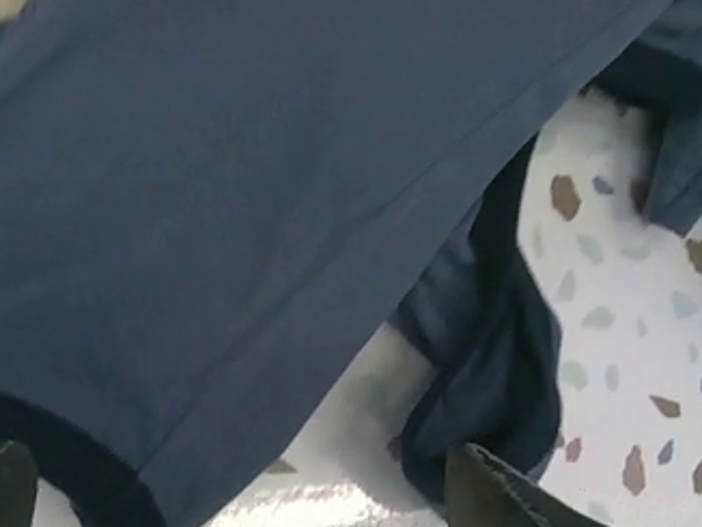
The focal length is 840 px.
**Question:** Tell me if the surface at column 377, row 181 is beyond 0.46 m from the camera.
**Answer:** no

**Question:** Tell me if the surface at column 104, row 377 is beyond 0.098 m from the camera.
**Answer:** yes

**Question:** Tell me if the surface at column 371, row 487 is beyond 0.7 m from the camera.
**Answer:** no

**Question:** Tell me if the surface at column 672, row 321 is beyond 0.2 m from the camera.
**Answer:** yes

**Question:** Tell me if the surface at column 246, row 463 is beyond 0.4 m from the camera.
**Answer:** no

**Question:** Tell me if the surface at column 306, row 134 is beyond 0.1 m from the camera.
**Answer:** yes

